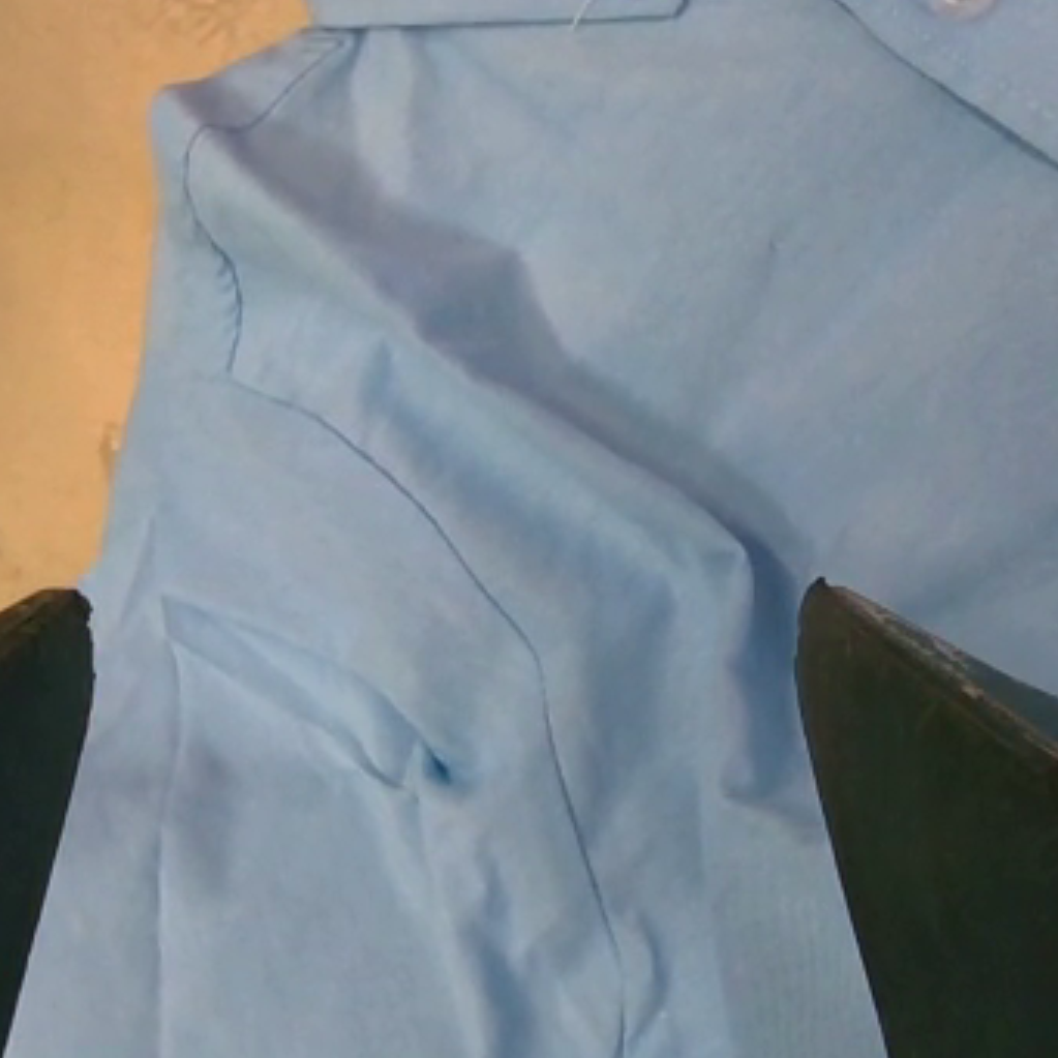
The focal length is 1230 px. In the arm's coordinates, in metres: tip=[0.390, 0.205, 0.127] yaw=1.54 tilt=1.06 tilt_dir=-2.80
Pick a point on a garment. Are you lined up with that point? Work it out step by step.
Garment: pixel (829, 141)
Spot straight below the gripper: (718, 595)
Error right in the image ≈ 0.021 m
Error up in the image ≈ 0.084 m
Image right, in the arm's axes = (cos(yaw), sin(yaw)) = (cos(1.54), sin(1.54)) = (0.031, 1.000)
Image up, in the arm's axes = (-sin(yaw), cos(yaw)) = (-1.000, 0.031)
Move = error right * image right + error up * image up = 0.021 * (0.031, 1.000) + 0.084 * (-1.000, 0.031) = (-0.083, 0.024) m
Goal = tip + move = (0.390, 0.205) + (-0.083, 0.024) = (0.307, 0.229) m
Length of the move = sqrt((-0.083)^2 + 0.024^2) = 0.086 m
Lined up (within 0.02 m)? 0.086 >= 0.02, so no
